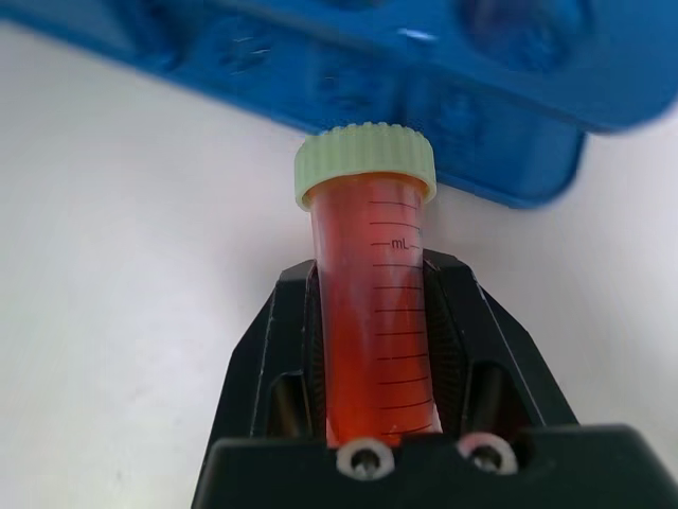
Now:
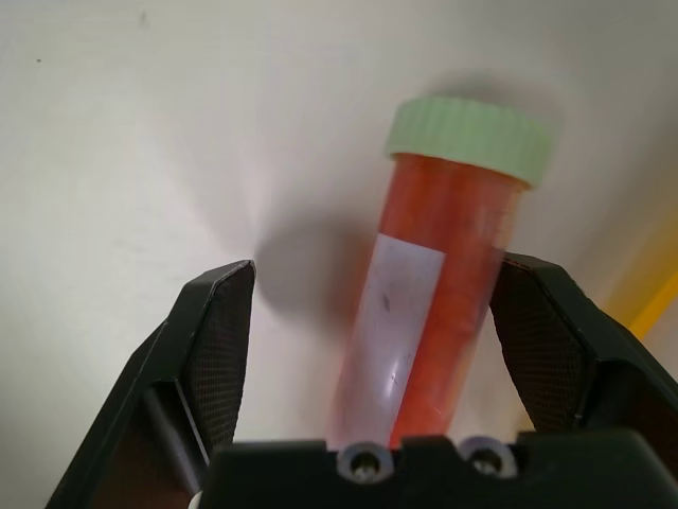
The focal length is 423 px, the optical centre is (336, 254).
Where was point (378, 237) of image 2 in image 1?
moved
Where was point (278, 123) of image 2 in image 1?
out of view
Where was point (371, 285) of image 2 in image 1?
moved
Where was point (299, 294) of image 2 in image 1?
out of view
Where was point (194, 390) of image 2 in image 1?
on the gripper
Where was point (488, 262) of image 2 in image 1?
moved
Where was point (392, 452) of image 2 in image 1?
on the gripper
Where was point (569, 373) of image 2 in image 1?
on the gripper
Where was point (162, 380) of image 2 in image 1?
on the gripper
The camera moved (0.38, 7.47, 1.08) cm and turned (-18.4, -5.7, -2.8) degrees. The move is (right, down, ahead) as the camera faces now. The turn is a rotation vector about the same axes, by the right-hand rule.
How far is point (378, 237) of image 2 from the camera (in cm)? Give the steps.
In image 1: it moved, so can't triangulate
Depth ≈ 9.1 cm
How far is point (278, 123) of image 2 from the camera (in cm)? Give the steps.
In image 1: out of view, so can't triangulate
Depth ≈ 10.9 cm
